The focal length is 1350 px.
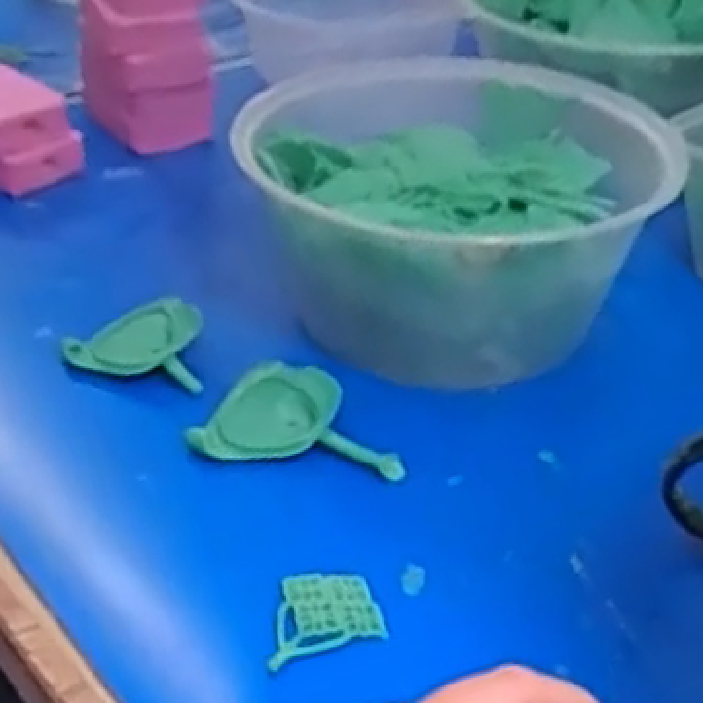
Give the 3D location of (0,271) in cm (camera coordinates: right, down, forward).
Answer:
(-15.4, -3.5, 58.7)

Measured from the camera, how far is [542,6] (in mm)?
651

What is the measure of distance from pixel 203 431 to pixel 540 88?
217mm

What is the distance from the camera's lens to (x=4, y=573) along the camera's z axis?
41.2cm

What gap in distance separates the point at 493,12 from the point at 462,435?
27.2 cm

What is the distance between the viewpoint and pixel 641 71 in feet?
2.063

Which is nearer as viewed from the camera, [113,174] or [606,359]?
[606,359]

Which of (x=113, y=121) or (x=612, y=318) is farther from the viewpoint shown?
(x=113, y=121)

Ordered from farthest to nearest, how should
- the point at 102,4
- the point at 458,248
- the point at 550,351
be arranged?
the point at 102,4 > the point at 550,351 > the point at 458,248

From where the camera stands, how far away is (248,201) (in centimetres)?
65.0

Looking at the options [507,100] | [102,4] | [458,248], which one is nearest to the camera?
[458,248]

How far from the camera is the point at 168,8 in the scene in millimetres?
639

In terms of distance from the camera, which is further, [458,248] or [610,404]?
[610,404]

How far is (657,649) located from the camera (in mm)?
398

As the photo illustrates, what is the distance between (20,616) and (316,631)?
0.090 metres

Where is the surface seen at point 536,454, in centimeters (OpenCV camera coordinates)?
(6.4, 3.6, 46.9)

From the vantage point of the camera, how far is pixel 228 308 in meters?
0.552

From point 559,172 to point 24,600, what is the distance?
270 millimetres

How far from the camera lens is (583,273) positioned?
485 mm

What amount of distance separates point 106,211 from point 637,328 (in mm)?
249

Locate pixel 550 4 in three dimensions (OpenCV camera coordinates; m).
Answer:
(0.093, -0.163, 0.651)

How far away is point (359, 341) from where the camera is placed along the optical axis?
0.512m

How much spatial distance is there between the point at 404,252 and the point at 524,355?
0.070 m
